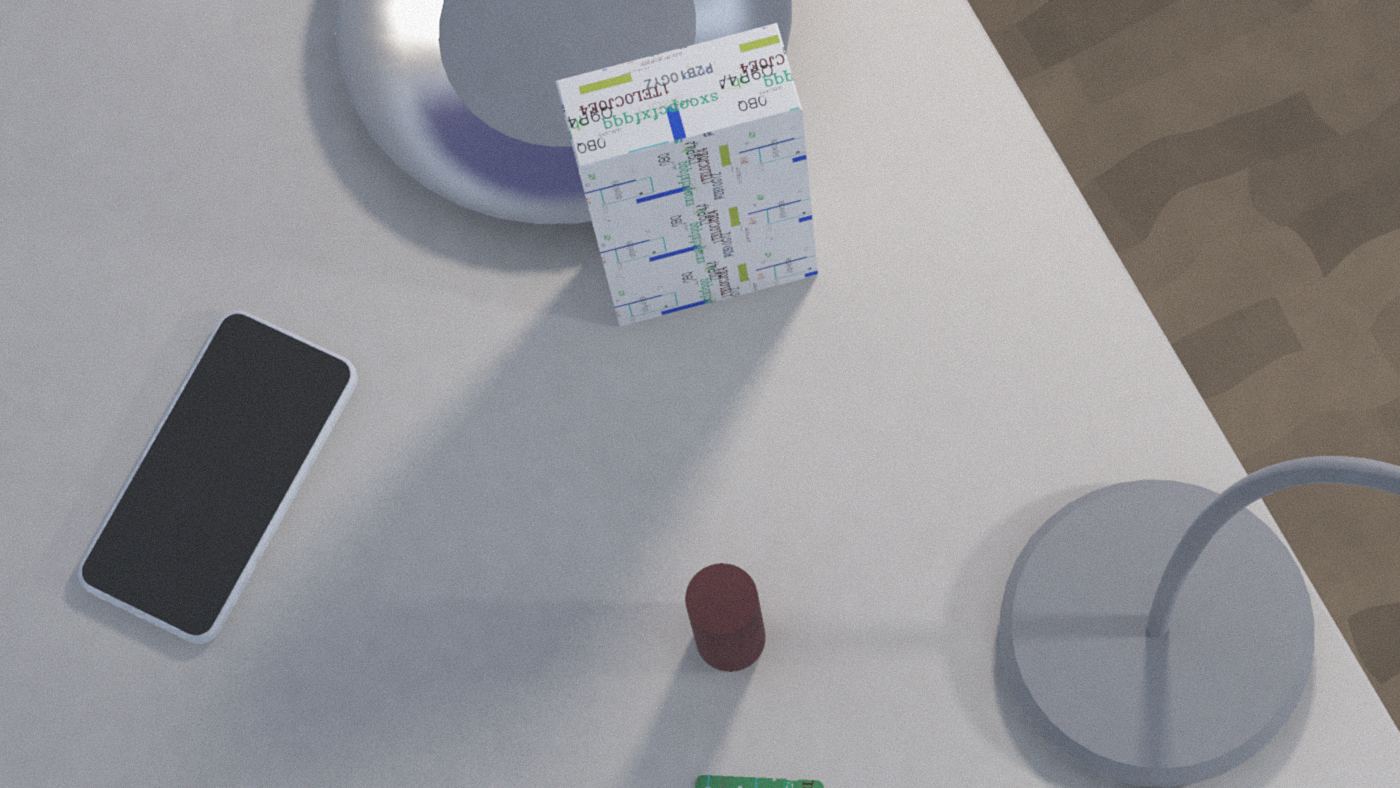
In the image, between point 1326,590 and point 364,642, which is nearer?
point 364,642

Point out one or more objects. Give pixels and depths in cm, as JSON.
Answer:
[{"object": "box", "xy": [694, 173], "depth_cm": 136.5}]

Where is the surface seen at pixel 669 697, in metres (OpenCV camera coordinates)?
(-0.013, 0.128, 1.446)

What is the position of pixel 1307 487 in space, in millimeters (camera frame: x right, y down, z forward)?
(398, 61, 2243)

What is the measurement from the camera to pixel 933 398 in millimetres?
1482

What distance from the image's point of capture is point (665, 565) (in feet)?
4.81

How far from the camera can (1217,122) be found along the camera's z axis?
2.33 meters

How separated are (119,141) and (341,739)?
29.9cm

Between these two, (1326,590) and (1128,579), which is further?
(1326,590)

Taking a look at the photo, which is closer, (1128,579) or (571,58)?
(1128,579)

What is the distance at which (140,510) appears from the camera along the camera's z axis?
1481 millimetres

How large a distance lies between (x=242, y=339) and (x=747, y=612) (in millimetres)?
272

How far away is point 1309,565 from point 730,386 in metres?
0.84

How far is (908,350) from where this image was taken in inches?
58.64

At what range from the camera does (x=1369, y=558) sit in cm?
222.4

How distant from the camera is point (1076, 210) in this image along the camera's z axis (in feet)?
4.94

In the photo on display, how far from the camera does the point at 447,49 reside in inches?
60.90

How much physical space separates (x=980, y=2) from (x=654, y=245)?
0.99m
